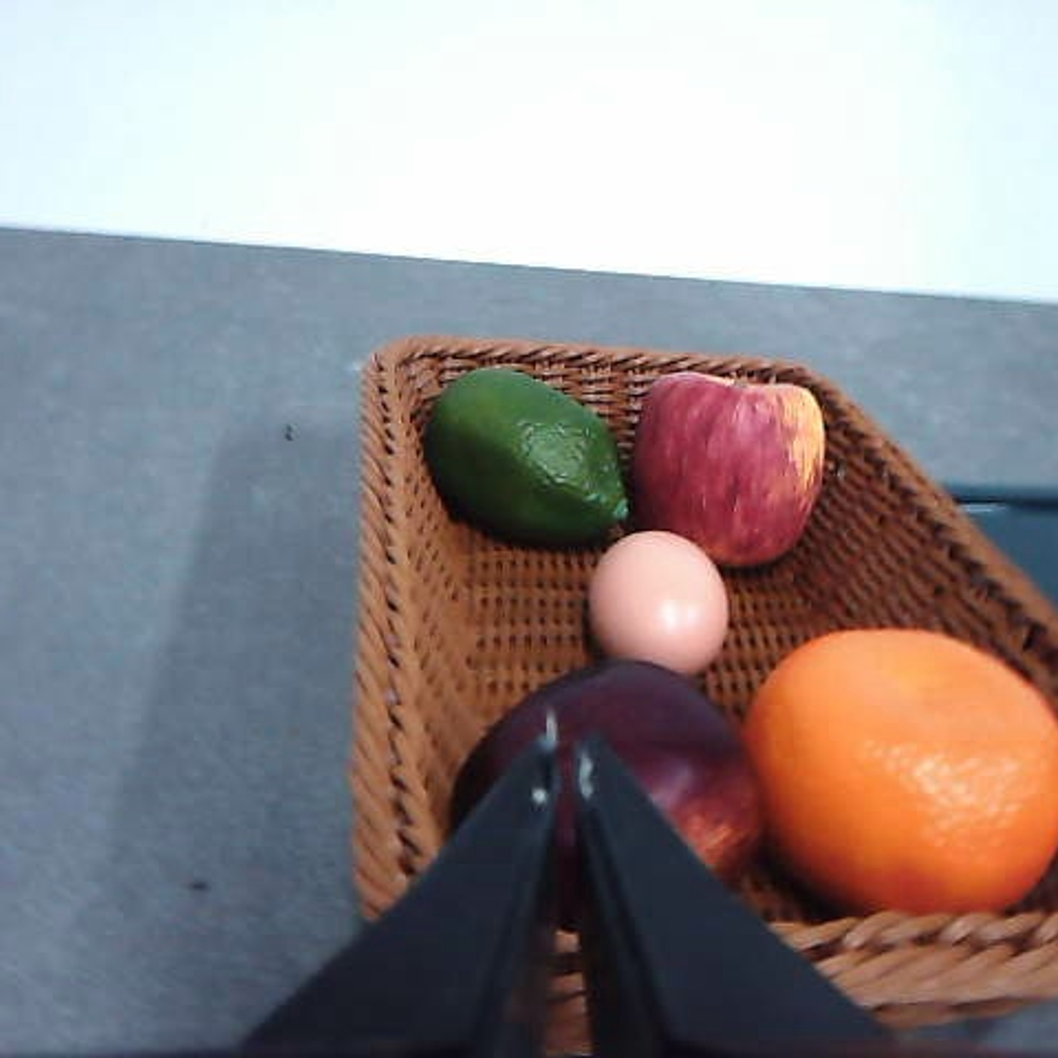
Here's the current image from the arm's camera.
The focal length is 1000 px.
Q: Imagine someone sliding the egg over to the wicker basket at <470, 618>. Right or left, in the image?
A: left
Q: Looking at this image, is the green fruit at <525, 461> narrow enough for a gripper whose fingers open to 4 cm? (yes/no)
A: no
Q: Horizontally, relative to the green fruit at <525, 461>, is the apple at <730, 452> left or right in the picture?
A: right
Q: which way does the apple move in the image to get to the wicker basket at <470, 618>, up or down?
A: down
